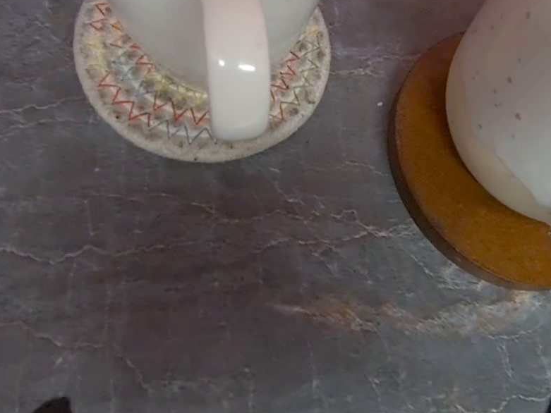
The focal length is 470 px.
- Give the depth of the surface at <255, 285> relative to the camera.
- Roughly 18 centimetres.
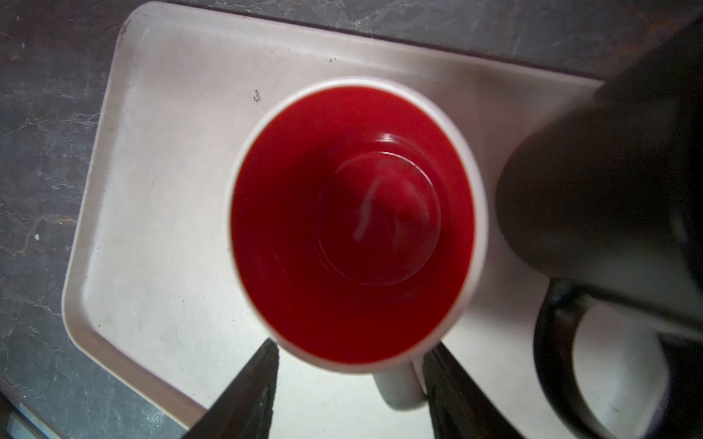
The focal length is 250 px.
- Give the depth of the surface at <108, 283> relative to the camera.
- Roughly 21 centimetres.
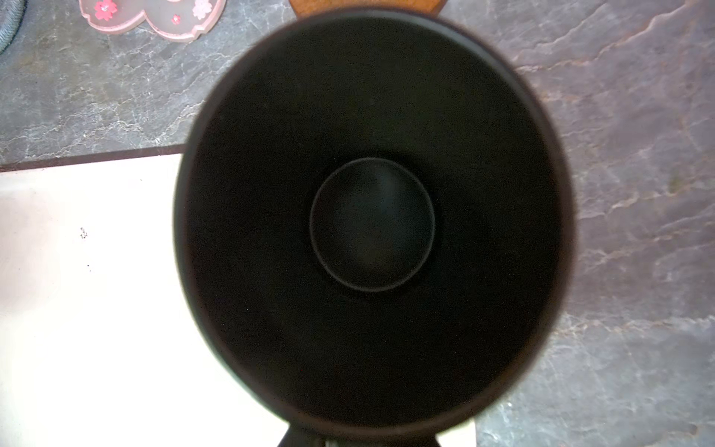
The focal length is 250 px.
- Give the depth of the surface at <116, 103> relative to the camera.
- Roughly 18 centimetres.
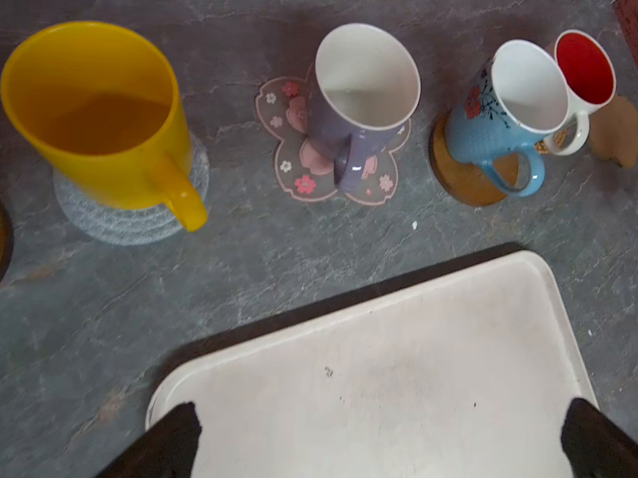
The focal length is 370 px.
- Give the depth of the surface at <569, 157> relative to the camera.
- Roughly 42 centimetres.
